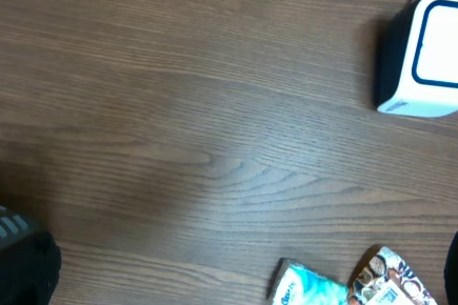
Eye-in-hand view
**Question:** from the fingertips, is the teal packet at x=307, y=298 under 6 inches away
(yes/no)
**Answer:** no

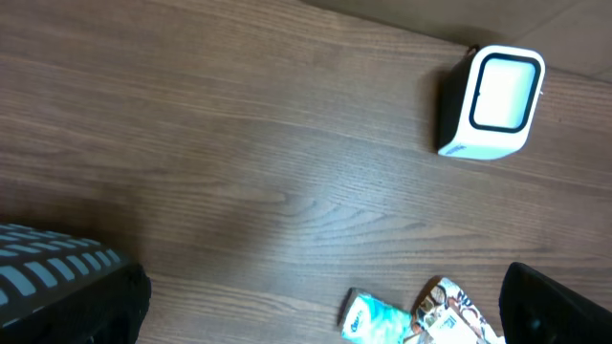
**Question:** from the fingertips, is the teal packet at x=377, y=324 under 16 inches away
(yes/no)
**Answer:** yes

